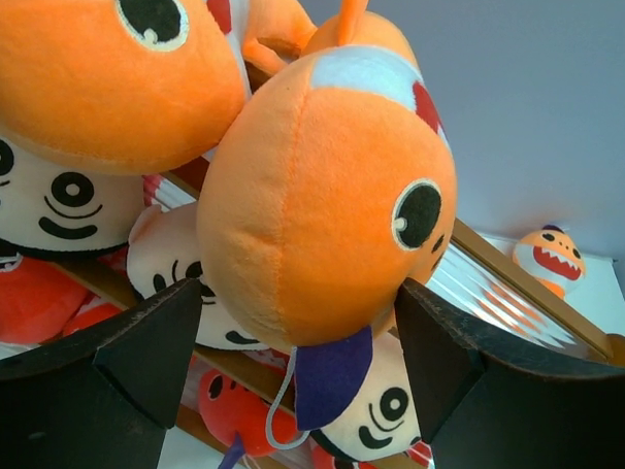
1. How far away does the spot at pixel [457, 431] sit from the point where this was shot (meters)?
0.081 m.
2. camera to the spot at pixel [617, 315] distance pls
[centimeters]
83.2 cm.
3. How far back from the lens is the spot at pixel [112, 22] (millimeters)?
117 mm.
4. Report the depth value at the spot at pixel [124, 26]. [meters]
0.119 m.
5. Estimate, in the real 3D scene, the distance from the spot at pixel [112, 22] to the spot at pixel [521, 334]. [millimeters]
291 mm.
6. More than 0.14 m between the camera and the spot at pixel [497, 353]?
No.
